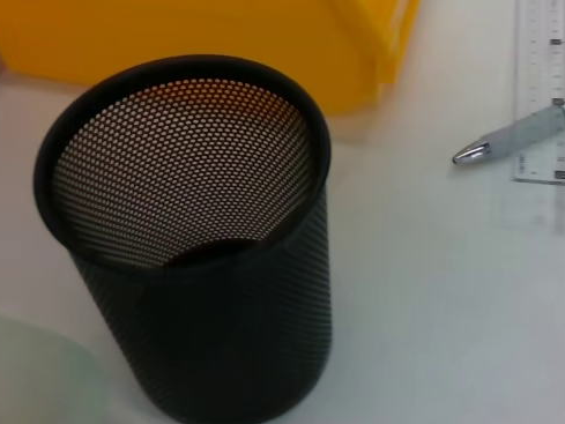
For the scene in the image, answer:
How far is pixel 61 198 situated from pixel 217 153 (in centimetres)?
6.2

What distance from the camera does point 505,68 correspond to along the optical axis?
358 mm

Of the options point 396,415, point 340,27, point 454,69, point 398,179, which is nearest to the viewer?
point 396,415

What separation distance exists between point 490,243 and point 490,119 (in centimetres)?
7.3

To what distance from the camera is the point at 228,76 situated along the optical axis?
0.22m

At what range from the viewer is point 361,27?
0.28 meters

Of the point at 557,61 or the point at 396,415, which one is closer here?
the point at 396,415

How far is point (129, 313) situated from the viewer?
0.625 ft

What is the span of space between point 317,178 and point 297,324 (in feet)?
0.17

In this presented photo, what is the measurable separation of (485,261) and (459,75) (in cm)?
11.4

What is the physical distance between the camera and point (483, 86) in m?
0.35

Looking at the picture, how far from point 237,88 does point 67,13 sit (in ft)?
0.48

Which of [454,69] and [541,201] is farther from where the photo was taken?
[454,69]

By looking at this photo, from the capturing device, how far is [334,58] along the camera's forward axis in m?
0.30

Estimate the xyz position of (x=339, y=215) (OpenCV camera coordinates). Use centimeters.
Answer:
(2.5, 0.2, 30.8)

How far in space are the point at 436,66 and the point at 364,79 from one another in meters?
0.08

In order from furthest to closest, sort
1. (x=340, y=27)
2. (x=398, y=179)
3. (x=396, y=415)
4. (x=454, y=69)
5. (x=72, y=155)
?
(x=454, y=69)
(x=398, y=179)
(x=340, y=27)
(x=396, y=415)
(x=72, y=155)

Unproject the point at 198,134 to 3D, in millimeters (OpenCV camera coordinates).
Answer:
(-29, -26, 240)

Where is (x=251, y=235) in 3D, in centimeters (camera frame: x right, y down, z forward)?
(-1.3, 0.9, 28.3)

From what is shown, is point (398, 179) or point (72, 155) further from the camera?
point (398, 179)

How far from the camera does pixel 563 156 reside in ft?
0.98

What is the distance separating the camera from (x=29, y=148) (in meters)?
0.35

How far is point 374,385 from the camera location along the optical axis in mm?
257
